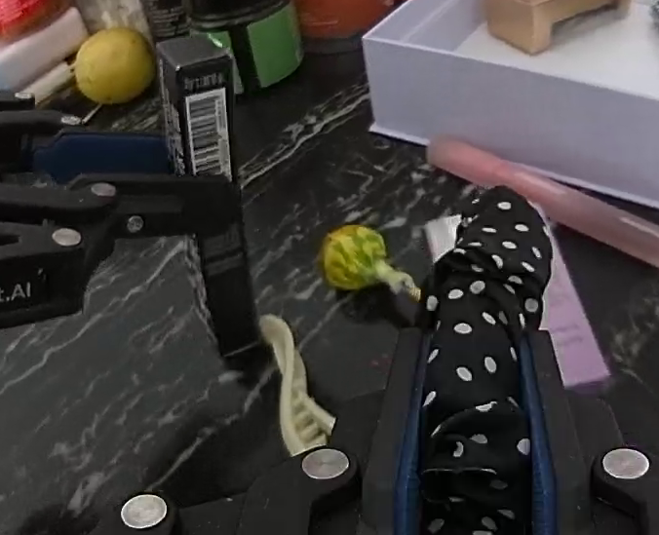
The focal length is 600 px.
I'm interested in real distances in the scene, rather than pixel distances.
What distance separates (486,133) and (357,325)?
116mm

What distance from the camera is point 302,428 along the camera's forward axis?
0.648 ft

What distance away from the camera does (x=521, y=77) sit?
9.63 inches

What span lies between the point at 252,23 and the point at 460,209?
173mm

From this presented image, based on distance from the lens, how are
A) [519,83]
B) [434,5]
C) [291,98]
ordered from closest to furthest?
[519,83] → [434,5] → [291,98]

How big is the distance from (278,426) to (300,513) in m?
0.15

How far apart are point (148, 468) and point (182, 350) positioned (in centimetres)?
5.5

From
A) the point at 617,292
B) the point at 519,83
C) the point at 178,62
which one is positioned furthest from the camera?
the point at 519,83

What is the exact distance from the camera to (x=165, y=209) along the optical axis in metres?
0.17

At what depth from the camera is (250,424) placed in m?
0.22

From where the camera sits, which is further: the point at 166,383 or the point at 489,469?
the point at 166,383

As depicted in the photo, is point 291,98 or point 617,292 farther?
point 291,98

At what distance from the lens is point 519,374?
0.11m

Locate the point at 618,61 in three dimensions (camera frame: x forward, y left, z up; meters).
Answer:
(0.325, -0.176, 0.127)

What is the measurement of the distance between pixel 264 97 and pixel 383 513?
33.4 centimetres

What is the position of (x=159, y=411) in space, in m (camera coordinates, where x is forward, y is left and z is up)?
(0.234, 0.071, -0.059)

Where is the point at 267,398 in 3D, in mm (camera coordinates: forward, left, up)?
(229, 25, -50)

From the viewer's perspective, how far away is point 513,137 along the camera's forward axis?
0.27m

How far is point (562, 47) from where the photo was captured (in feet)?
1.13

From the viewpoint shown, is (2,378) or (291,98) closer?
(2,378)

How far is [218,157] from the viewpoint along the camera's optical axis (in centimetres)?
18.2

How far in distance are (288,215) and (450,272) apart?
173 millimetres

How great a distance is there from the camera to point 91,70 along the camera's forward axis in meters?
0.38
